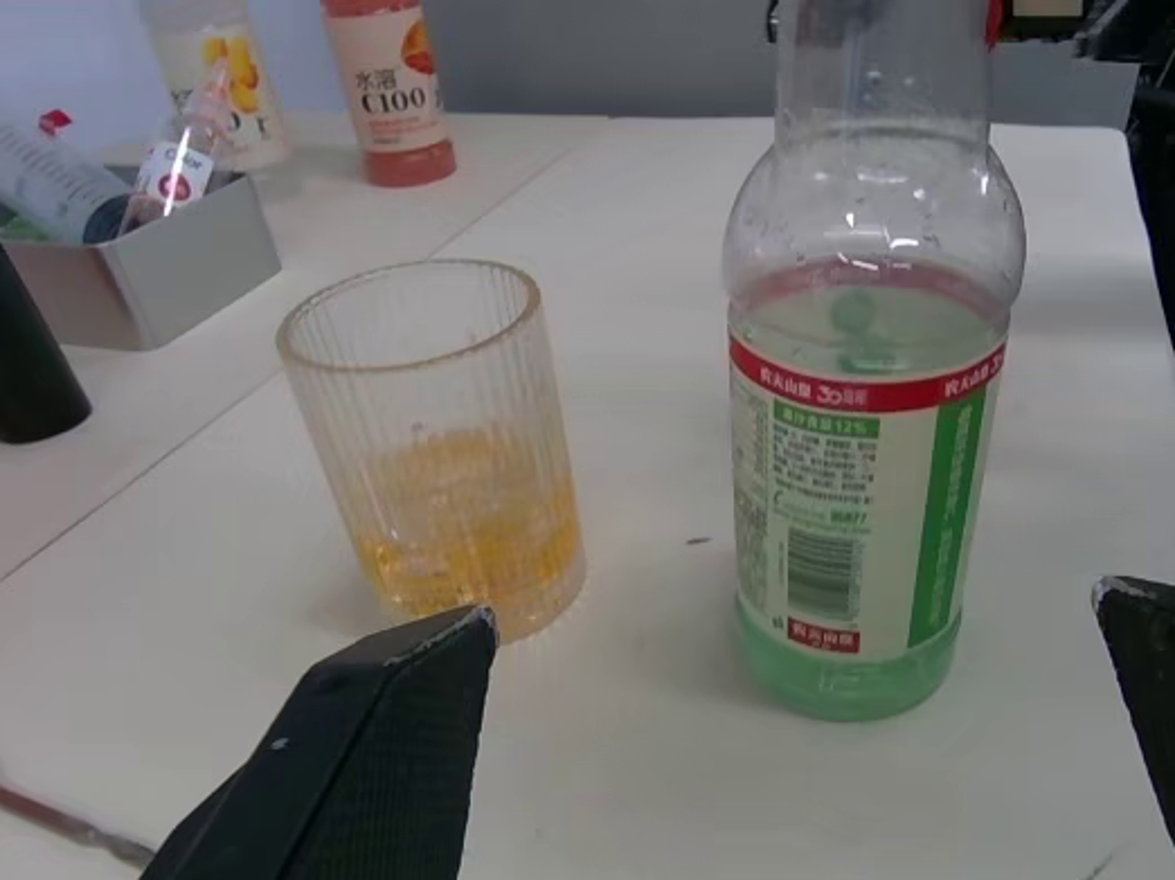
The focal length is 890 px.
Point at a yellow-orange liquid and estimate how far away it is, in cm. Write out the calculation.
Position in the image: (473, 527)
Endpoints: (366, 567), (574, 509)
Size in pixels = √((574 − 366)² + (567 − 509)²) = 216 px
Physical size ≈ 6.1 cm
Depth = focal length × physical size / size in pixels = 890 × 6.1 / 216 = 25.1 cm
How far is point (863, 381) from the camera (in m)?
0.18
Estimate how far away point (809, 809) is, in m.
0.21
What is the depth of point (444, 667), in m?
0.08
